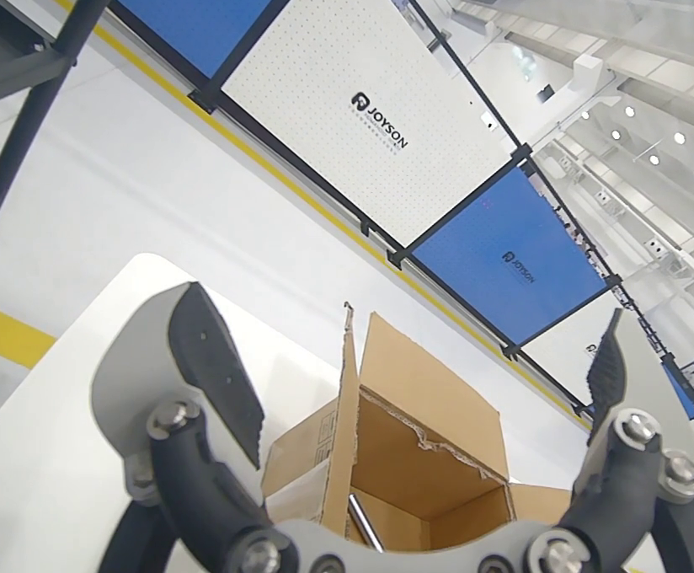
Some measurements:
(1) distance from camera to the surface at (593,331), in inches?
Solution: approximately 128.0 in
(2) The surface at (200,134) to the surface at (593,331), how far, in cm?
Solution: approximately 330.8 cm
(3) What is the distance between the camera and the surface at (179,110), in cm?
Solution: approximately 209.3 cm
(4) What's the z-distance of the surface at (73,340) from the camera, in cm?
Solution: approximately 44.8 cm
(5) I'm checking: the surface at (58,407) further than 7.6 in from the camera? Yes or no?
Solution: yes
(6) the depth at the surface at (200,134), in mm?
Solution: approximately 2114 mm
